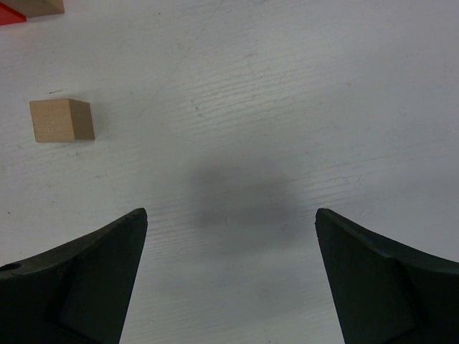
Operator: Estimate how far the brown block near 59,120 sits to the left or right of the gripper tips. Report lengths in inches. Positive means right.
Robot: -4.0
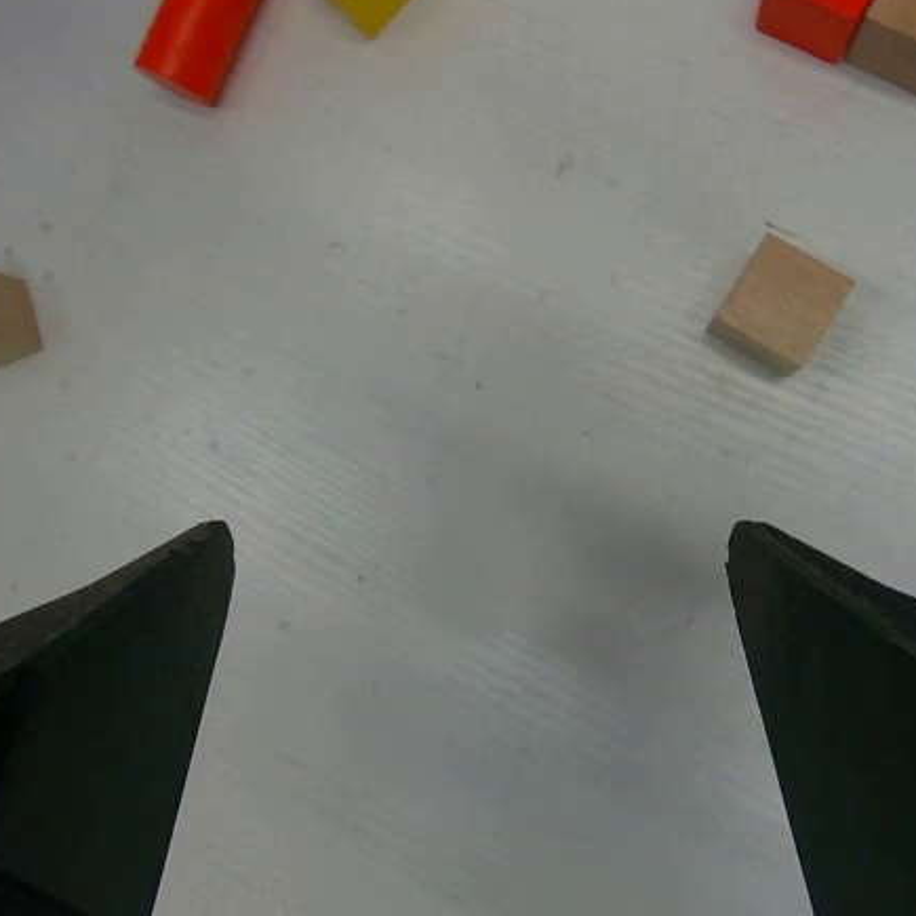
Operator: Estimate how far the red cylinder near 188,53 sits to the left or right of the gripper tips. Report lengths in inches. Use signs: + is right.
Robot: -3.5
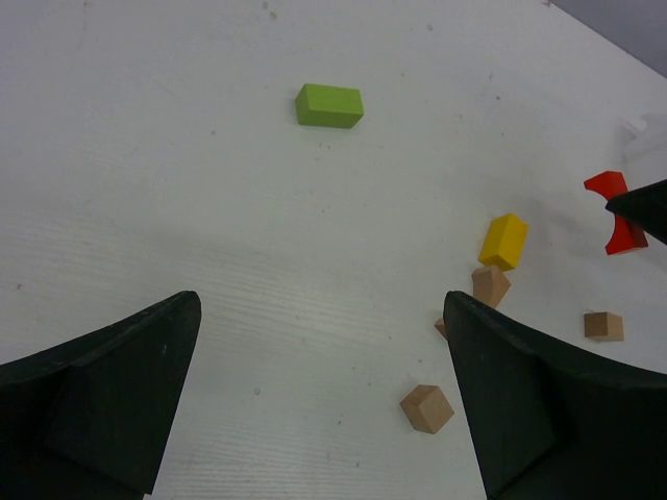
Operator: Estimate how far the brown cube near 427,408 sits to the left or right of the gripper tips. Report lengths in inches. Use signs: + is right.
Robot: 2.8
